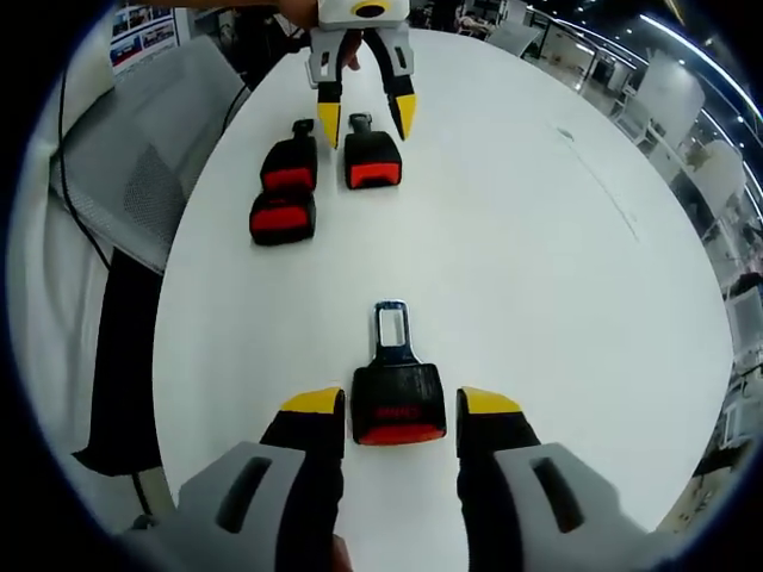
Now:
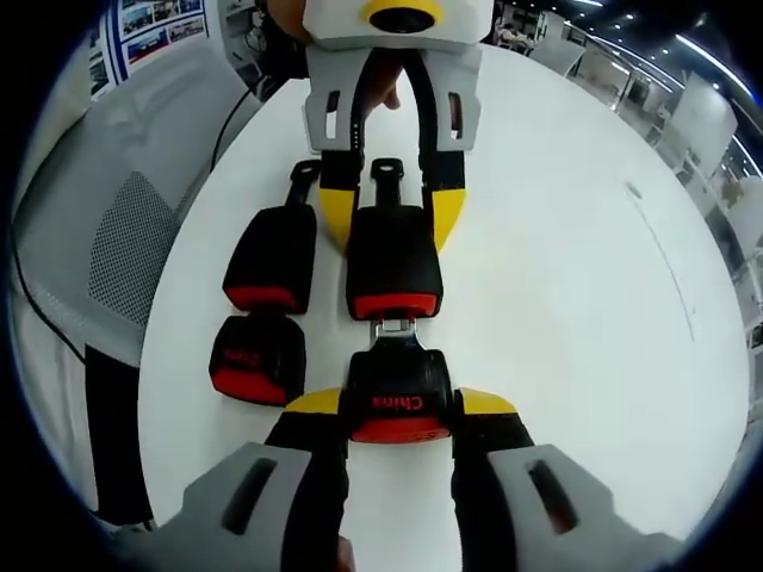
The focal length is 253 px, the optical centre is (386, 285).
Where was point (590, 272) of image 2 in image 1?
[515, 174]
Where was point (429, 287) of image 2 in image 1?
[391, 158]
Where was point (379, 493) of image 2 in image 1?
[372, 289]
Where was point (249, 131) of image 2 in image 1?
[248, 105]
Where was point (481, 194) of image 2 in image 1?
[426, 130]
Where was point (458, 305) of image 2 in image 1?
[412, 182]
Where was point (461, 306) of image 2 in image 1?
[415, 183]
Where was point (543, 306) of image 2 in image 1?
[474, 186]
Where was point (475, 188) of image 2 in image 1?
[422, 127]
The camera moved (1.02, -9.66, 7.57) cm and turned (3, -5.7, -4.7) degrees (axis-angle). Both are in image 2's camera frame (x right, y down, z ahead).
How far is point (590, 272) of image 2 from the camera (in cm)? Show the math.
Match in image 1: (515, 174)
Lens distortion: too large to triangulate
Depth by eye ≈ 17.1 cm
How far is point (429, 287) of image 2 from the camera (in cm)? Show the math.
Match in image 1: (391, 158)
Lens distortion: too large to triangulate
Depth by eye ≈ 12.3 cm
